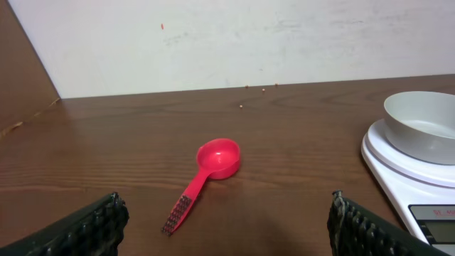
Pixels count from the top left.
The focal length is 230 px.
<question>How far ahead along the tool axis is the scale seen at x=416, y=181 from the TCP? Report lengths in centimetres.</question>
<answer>approximately 14.3 cm</answer>
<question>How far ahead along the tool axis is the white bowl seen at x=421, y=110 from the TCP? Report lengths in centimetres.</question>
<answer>approximately 23.7 cm</answer>
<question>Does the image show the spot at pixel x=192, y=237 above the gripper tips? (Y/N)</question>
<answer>N</answer>
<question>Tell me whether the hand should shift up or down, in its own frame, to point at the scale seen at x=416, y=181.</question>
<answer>down</answer>
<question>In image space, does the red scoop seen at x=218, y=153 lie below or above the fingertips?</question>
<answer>above</answer>
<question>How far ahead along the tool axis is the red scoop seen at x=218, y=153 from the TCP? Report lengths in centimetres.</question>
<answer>approximately 23.5 cm</answer>
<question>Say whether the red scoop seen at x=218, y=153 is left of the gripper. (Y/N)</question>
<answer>Y</answer>
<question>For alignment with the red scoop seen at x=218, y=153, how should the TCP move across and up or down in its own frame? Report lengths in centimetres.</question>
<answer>left by 1.7 cm, then down by 12.2 cm</answer>
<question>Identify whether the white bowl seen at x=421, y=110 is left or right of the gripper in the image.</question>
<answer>right</answer>
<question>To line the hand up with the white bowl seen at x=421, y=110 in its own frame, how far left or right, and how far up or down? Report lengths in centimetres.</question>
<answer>right by 27.6 cm, then down by 5.0 cm</answer>
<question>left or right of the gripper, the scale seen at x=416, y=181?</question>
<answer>right</answer>
